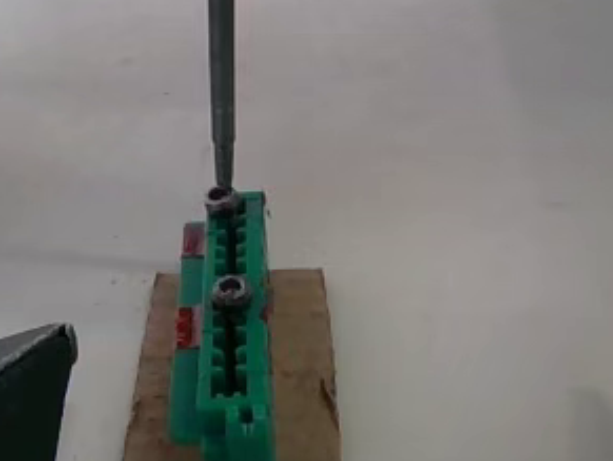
How far apart are the green screw holder seen at (226, 354) and the spot at (87, 367) in real space, point to point? Report lengths in centimetres. Roughly is fine. Write numbers in words.

three centimetres

What's the camera depth reading for the green screw holder seen at (226, 354)? Report lengths in centimetres. Roughly is fine. Write numbers in words.

eleven centimetres

In terms of distance from the camera, does the spot at (22, 422) exceed the spot at (293, 51)? Answer yes or no.

no

